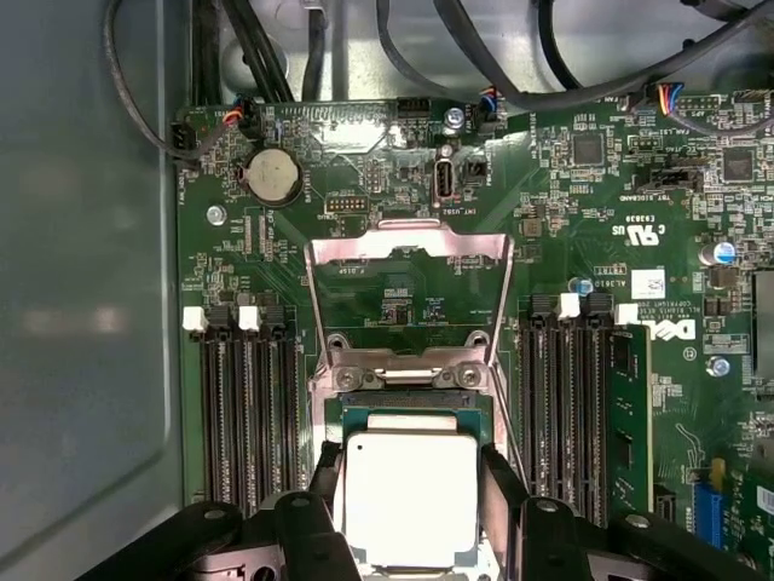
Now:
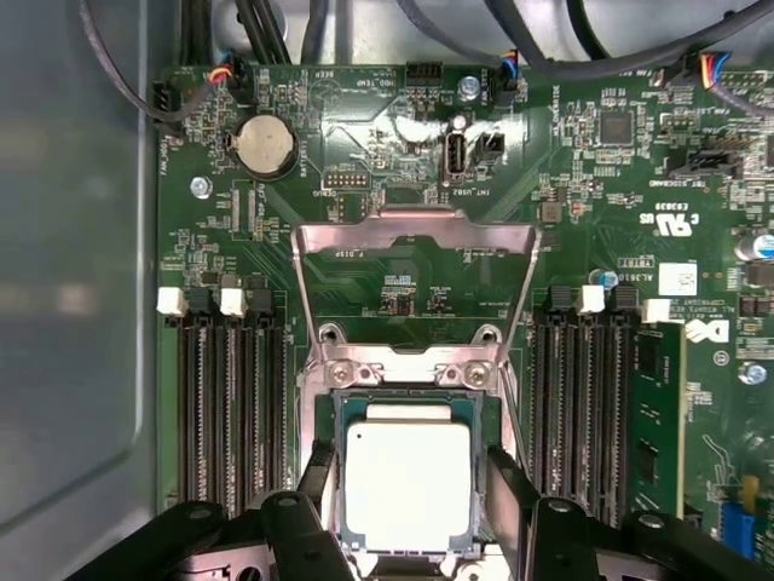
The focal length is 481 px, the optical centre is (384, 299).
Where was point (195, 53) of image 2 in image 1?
[205, 92]
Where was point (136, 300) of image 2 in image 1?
[161, 318]
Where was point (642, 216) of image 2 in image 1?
[614, 228]
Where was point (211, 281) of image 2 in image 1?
[227, 299]
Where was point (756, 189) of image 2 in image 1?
[716, 201]
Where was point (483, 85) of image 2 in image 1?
[467, 115]
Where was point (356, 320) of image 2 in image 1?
[359, 330]
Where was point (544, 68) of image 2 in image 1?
[519, 101]
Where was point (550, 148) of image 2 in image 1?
[530, 169]
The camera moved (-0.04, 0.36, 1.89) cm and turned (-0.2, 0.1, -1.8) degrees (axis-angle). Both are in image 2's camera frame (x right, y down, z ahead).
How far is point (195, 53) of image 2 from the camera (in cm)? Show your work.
In image 1: (205, 92)
Lens distortion: small
Corrected for the turn = (205, 92) rotated by (0.2, -0.1, 1.8) degrees = (210, 84)
Parallax in y = 84 - 53 = 31 px
Pixels from centre = 84 - 299 = -215 px
Depth = (focal length × move down - pixels from centre × move ahead) / parallax = (481 × 0.36 - (-215) × 1.89) / 31 = (173.16 - (-406.35)) / 31 = 579.51 / 31 = 18.7 cm
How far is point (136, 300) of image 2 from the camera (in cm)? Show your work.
In image 1: (161, 318)
Lens distortion: small
Corrected for the turn = (161, 318) rotated by (0.2, -0.1, 1.8) degrees = (160, 309)
Parallax in x = 160 - 136 = 24 px
Pixels from centre = 160 - 384 = -224 px
Depth = (focal length × move right - pixels from centre × move ahead) / parallax = (481 × (-0.04) - (-224) × 1.89) / 24 = (-19.24 - (-423.36)) / 24 = 404.12 / 24 = 16.8 cm
